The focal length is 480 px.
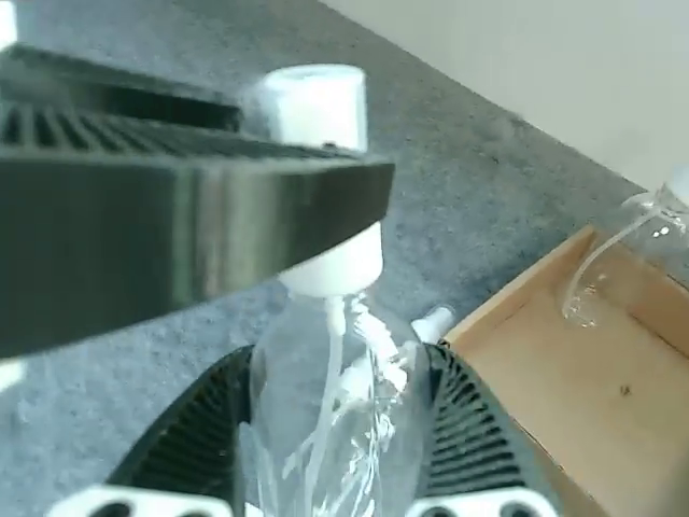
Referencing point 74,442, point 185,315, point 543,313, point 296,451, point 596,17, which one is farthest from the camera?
point 596,17

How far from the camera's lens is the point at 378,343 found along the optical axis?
10.7cm

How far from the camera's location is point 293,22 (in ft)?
2.03

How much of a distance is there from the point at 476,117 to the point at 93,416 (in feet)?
1.43

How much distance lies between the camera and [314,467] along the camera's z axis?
4.30 inches

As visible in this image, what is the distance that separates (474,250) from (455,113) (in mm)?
204

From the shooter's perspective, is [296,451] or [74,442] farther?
[74,442]

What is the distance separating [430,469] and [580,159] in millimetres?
443

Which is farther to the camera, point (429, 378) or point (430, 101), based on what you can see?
point (430, 101)

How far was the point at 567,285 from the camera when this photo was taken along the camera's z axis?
1.093 feet

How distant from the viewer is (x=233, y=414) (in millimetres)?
97

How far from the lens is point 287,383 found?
0.11 metres

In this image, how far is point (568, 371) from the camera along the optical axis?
312mm

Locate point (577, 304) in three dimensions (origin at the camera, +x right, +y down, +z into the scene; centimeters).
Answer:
(15.1, 3.1, 33.5)

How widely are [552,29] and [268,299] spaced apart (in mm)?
323

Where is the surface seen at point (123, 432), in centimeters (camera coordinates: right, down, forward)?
(-12.3, 9.1, 25.6)

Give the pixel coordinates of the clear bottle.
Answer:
(323, 431)

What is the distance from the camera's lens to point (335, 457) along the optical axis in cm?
10.9
